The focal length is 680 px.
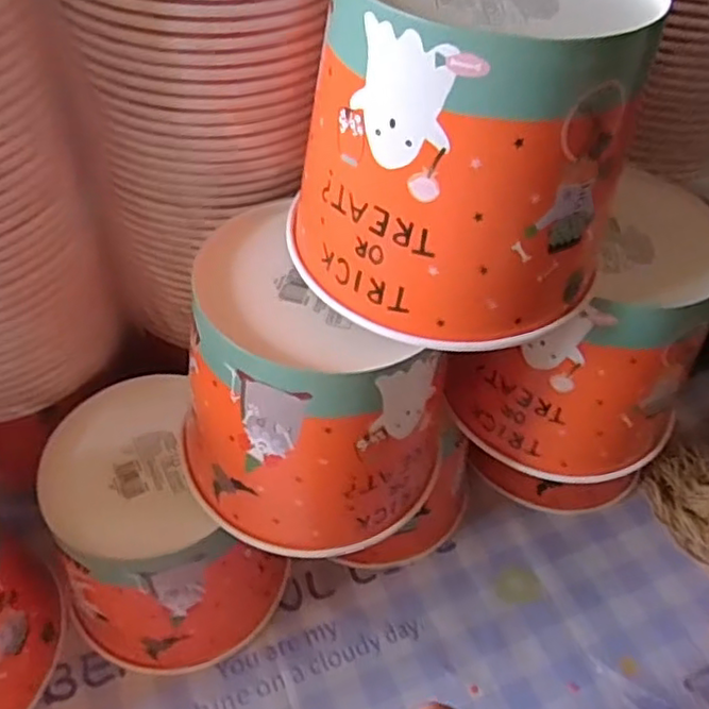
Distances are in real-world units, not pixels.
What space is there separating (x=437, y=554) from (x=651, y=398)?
8.76 inches

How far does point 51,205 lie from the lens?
0.36 m

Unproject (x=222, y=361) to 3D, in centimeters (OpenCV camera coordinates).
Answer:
(-6.1, 0.3, 31.6)

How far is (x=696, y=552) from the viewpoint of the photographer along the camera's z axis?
55.5 cm

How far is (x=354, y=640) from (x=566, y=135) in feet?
1.26

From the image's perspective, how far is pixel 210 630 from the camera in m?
0.45

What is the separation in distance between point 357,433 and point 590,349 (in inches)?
5.31

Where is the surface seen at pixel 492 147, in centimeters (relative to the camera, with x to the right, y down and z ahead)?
(5.0, -7.6, 24.6)

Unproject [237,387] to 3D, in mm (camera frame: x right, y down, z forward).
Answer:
(-54, 15, 318)

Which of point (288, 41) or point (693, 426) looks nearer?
point (288, 41)

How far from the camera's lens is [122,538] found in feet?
1.29

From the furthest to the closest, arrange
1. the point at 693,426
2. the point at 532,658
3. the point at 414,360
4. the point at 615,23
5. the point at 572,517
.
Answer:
the point at 693,426 → the point at 572,517 → the point at 532,658 → the point at 414,360 → the point at 615,23

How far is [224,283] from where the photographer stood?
335mm

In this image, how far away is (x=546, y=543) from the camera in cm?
55.3

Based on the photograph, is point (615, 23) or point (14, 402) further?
point (14, 402)

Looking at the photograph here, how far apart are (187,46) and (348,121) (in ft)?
0.34

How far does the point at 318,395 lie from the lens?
0.30 m

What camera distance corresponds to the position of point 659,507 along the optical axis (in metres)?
0.58

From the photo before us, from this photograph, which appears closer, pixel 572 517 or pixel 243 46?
pixel 243 46

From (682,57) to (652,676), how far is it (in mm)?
422

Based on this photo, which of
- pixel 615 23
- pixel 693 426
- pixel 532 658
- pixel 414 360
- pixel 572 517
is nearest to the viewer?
pixel 615 23

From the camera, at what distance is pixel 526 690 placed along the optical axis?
48.0 centimetres

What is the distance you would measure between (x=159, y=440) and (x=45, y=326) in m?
0.10
